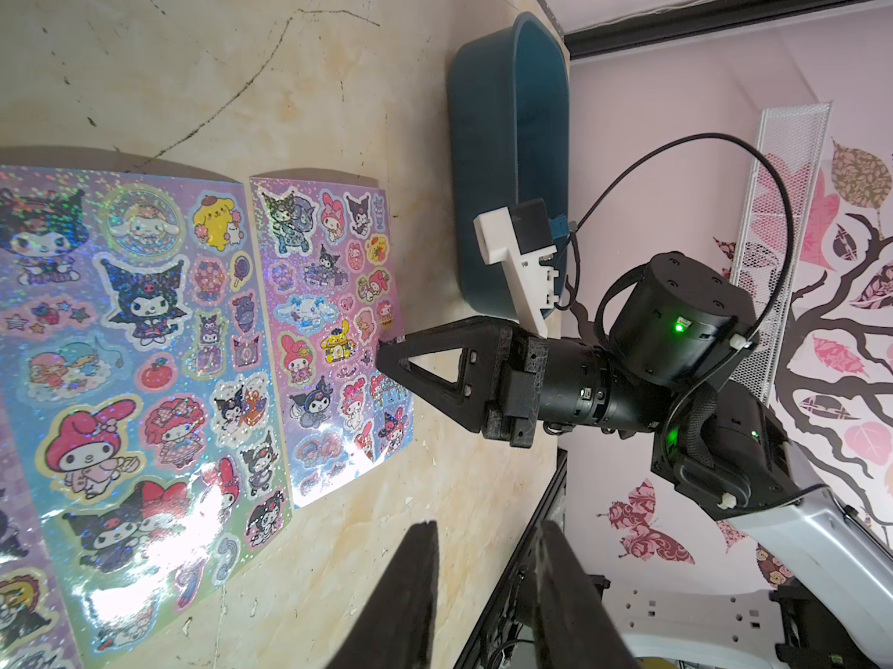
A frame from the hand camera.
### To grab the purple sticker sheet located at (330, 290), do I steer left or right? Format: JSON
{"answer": "left"}

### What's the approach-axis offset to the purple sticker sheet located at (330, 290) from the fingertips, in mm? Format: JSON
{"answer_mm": 147}

